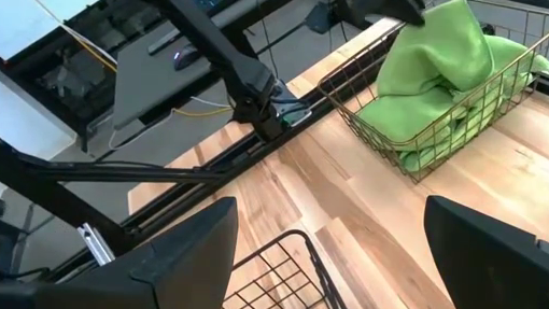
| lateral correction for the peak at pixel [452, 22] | Right. |
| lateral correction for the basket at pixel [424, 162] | Right. |
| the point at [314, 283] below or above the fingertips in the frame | Below. |
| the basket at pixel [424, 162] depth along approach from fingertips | 15 in. |
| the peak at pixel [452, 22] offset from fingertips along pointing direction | 14 in. |
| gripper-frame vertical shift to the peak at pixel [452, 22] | 2 in up. |
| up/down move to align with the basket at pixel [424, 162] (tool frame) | 6 in down. |
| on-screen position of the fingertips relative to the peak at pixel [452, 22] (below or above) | Below. |
